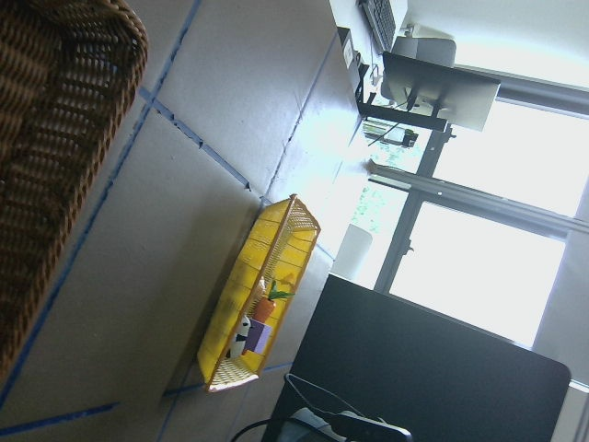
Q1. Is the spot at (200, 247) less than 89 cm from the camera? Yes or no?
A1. yes

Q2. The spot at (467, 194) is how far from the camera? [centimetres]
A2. The camera is 154.4 cm from the spot at (467, 194).

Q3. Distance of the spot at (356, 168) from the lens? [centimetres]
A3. Maybe 148.7 cm.

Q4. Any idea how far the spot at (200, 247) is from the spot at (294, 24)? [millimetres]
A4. ~420 mm

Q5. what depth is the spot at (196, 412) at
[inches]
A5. It's roughly 35.3 in from the lens.

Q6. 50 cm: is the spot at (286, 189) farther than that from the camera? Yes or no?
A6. yes

